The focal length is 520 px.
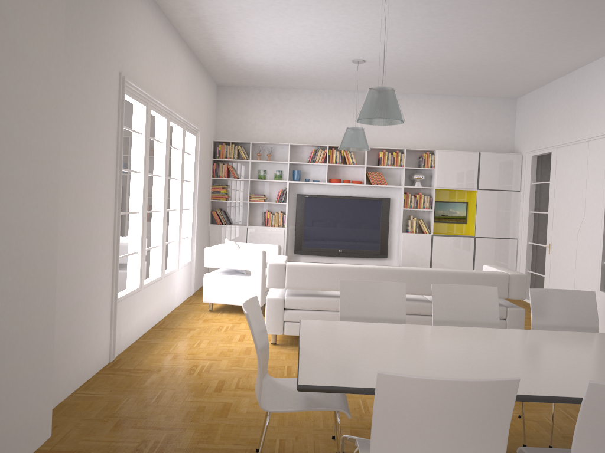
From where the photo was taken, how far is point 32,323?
2.87 meters

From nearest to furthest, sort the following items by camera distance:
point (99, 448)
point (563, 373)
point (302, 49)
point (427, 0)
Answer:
1. point (563, 373)
2. point (99, 448)
3. point (427, 0)
4. point (302, 49)

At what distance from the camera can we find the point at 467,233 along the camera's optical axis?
30.7 feet

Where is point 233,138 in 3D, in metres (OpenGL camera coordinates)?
(-1.25, 1.39, -9.43)

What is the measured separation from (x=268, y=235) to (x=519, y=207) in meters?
4.37

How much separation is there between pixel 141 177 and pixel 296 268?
1.82 meters

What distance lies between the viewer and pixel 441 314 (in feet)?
12.2

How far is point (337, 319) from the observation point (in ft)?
17.3

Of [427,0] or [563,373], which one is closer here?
[563,373]

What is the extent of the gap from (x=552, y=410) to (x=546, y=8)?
12.7 ft

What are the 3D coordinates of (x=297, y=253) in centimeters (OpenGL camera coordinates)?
(-9, -68, -931)

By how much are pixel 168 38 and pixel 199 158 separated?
234 cm

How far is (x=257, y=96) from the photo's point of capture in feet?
30.9

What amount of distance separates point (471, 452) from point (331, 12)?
4799 mm

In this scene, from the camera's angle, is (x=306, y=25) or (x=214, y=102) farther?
(x=214, y=102)

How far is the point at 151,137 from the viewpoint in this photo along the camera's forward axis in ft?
18.7

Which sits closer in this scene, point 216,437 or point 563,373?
point 563,373

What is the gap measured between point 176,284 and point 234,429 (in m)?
3.82

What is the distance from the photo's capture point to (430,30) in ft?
19.6

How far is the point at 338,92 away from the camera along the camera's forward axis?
9.40 meters

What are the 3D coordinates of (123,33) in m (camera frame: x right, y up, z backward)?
(-1.56, 1.59, -4.57)

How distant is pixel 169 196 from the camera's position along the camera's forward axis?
657 cm

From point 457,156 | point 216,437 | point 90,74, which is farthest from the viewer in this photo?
point 457,156
